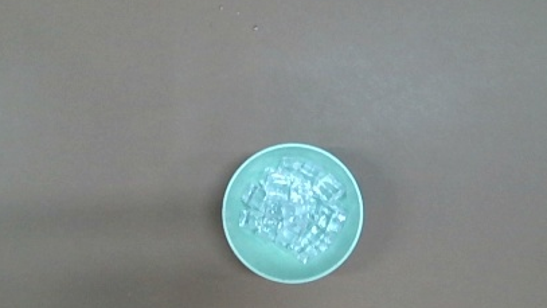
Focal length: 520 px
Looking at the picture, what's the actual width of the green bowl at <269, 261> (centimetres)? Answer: Around 13.6 cm, I'd say.
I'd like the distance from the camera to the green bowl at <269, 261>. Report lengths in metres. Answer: I'd say 0.525 m.
